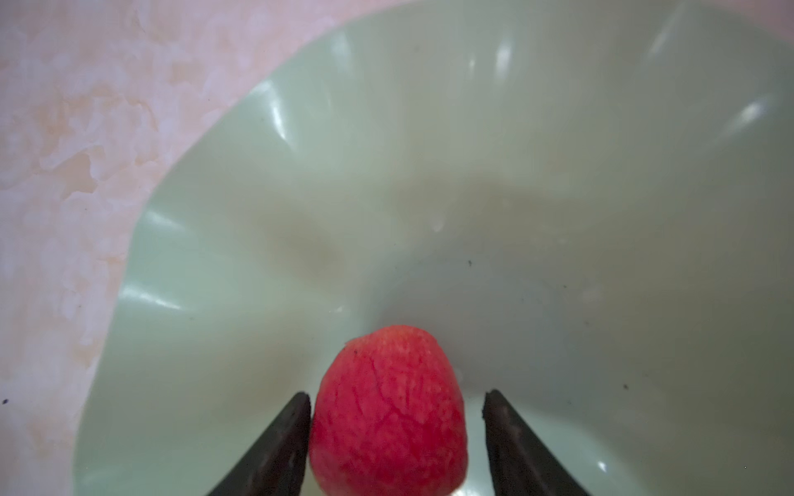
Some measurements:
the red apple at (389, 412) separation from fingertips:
1.9 centimetres
